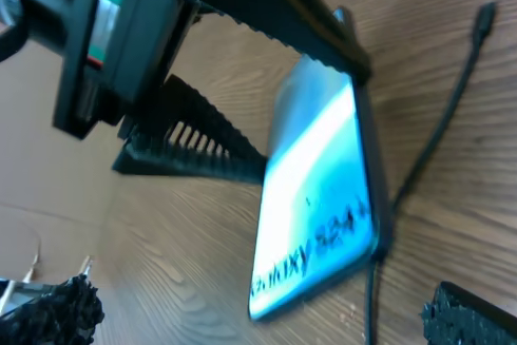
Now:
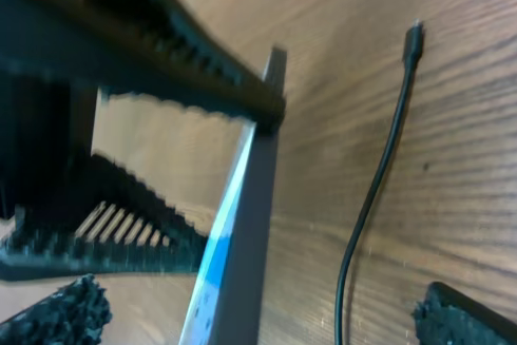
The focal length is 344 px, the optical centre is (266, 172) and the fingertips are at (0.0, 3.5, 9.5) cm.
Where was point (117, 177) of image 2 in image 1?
[194, 98]
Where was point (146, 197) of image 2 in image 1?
[218, 119]
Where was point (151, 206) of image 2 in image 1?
[223, 127]
